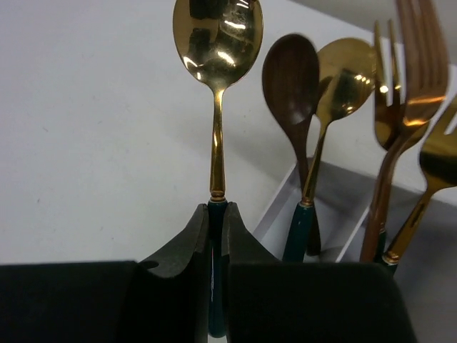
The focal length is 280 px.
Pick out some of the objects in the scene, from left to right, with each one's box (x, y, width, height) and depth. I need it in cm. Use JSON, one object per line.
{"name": "white utensil tray", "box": [253, 162, 204, 181], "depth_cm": 20.3}
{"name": "brown wooden spoon", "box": [262, 34, 63, 226], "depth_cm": 14.6}
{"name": "gold fork", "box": [360, 0, 88, 262], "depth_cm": 10.7}
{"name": "gold fork", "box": [374, 19, 54, 240], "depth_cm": 12.3}
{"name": "gold fork", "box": [381, 96, 76, 177], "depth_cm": 12.3}

